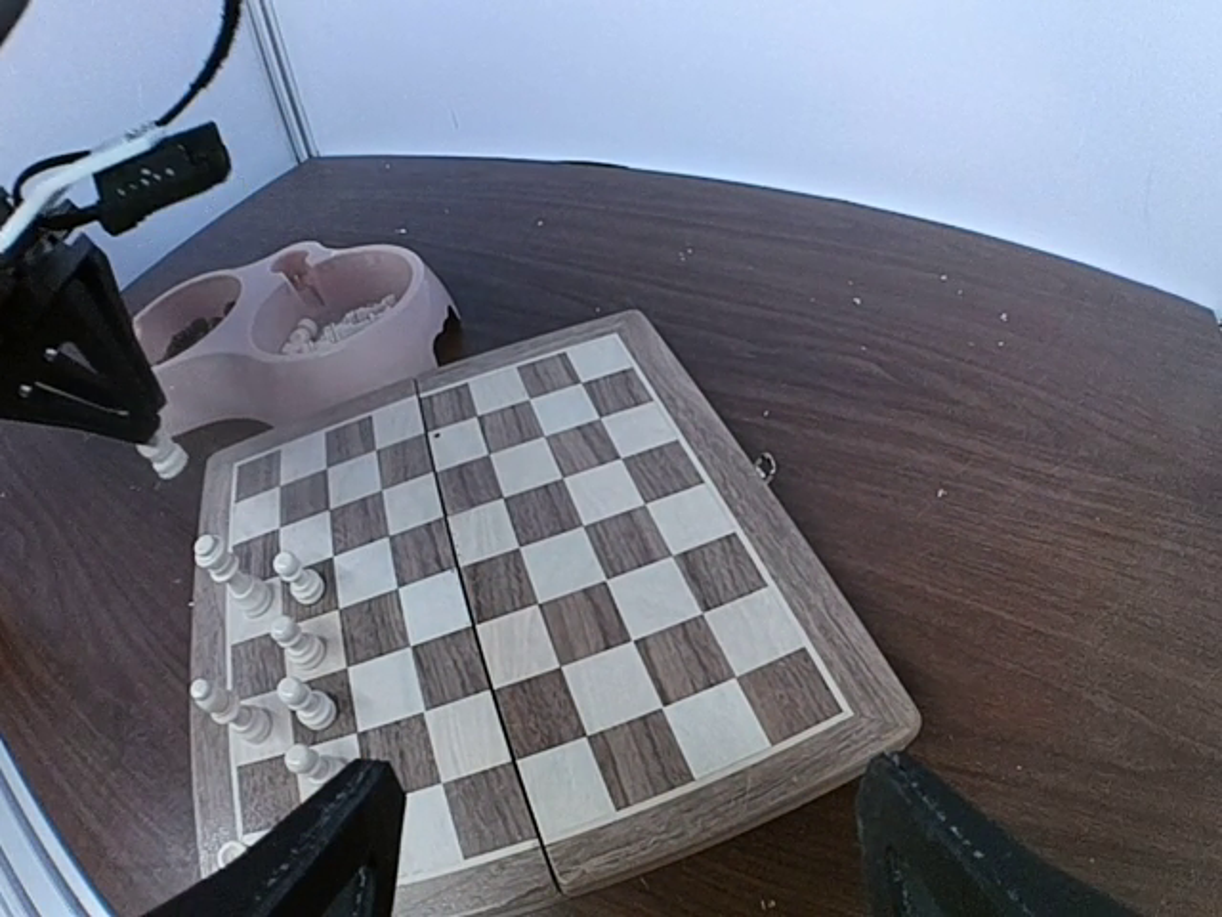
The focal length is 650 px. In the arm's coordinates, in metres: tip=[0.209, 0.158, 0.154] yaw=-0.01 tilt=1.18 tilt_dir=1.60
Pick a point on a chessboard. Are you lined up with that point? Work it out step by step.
Chessboard: at (604, 667)
Where the gripper would land if it went straight down: (669, 887)
Error right in the image: about -0.021 m
Error up in the image: about 0.082 m
Image right, in the arm's axes = (cos(yaw), sin(yaw)) = (cos(-0.01), sin(-0.01)) = (1.000, -0.010)
Image up, in the arm's axes = (-sin(yaw), cos(yaw)) = (0.010, 1.000)
Move = error right * image right + error up * image up = -0.021 * (1.000, -0.010) + 0.082 * (0.010, 1.000) = (-0.020, 0.082) m
Target = tip + move = (0.209, 0.158) + (-0.020, 0.082) = (0.189, 0.240) m
Distance to move = sqrt((-0.020)^2 + 0.082^2) = 0.084 m
Lined up (within 0.02 m)? 0.084 >= 0.02, so no
